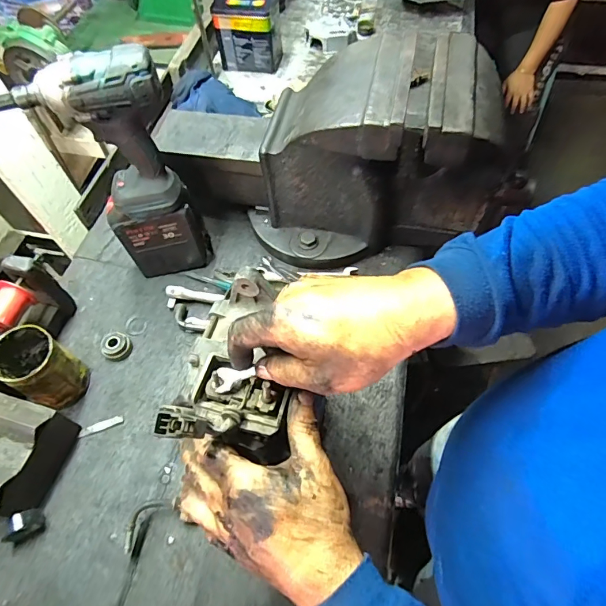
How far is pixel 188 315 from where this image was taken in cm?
66.0

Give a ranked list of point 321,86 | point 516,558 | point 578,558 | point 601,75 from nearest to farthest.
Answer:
point 578,558
point 516,558
point 321,86
point 601,75

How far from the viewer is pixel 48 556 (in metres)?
0.495

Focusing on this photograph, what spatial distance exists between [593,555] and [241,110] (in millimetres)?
835

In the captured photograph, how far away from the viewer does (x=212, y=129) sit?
66.2cm

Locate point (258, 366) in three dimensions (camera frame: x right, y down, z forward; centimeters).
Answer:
(-3.3, 4.8, 31.5)

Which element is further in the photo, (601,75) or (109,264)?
(601,75)

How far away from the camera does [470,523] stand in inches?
12.14

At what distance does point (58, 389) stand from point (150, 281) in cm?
22.3

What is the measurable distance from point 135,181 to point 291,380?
42.3 cm

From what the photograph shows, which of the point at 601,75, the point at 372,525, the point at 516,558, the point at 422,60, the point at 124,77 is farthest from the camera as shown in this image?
the point at 601,75

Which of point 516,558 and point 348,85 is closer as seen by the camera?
point 516,558

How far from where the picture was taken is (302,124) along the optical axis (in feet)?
1.803

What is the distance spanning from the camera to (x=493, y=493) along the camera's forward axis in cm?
29.5

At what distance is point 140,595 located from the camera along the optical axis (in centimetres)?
48.0

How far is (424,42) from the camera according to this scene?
993mm

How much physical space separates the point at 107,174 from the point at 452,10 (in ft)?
2.941

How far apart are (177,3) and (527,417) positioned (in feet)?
4.378

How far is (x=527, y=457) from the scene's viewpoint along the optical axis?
0.908ft

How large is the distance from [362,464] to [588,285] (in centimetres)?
36.5

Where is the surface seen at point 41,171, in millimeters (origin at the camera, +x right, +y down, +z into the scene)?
(-488, -245, 781)

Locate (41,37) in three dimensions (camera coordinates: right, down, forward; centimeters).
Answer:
(-52.6, -53.6, 84.5)

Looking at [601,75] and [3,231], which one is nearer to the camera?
[3,231]
